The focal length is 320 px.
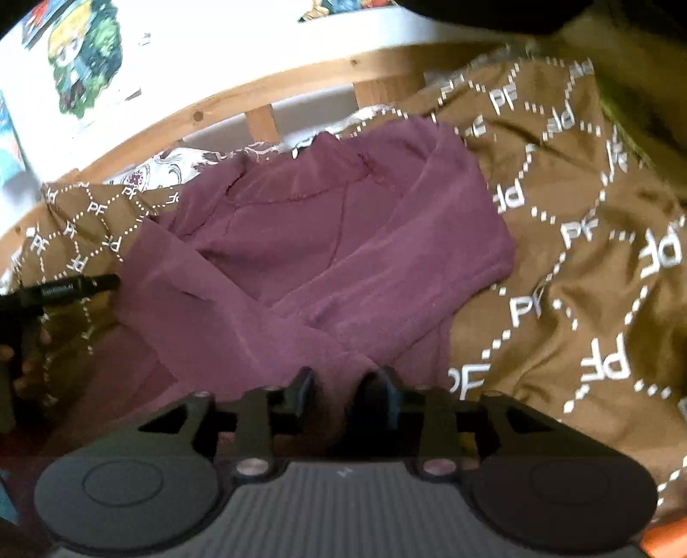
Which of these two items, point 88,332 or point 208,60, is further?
point 208,60

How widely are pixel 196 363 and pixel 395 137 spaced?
11.73 inches

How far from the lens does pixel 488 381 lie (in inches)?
6.13

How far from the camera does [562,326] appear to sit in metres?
0.155

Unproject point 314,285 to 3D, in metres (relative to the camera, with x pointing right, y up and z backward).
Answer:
(-0.025, 0.010, -0.256)

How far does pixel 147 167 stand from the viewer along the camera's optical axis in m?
0.478

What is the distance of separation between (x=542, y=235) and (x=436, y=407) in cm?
19.4

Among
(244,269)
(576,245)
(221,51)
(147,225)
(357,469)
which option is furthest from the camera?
(221,51)

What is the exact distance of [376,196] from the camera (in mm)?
301

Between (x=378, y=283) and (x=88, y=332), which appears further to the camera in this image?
(x=88, y=332)

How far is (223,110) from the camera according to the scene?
0.469 m

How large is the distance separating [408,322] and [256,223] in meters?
0.210

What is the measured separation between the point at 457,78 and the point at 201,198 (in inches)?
14.40

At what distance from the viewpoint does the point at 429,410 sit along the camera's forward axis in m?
0.082

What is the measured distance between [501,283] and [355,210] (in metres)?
0.157

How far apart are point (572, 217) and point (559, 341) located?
11.2 cm

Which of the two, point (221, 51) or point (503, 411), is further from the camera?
point (221, 51)

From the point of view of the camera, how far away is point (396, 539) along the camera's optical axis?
3.7 centimetres

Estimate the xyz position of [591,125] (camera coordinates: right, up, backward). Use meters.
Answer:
(0.221, 0.154, -0.189)

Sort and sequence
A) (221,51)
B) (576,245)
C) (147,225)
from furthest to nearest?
(221,51), (147,225), (576,245)

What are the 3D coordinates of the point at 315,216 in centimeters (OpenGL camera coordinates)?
(-3.0, 8.2, -31.2)

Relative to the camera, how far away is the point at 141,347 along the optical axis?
0.258 m

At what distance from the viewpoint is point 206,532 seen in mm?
35
